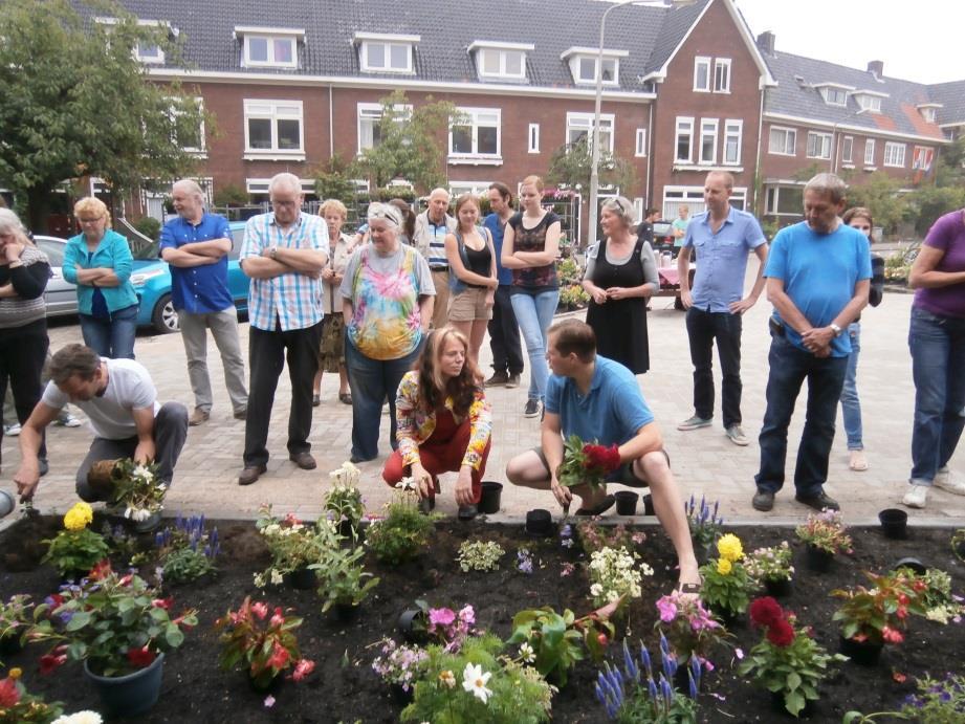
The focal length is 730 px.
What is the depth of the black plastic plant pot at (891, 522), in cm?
360.0
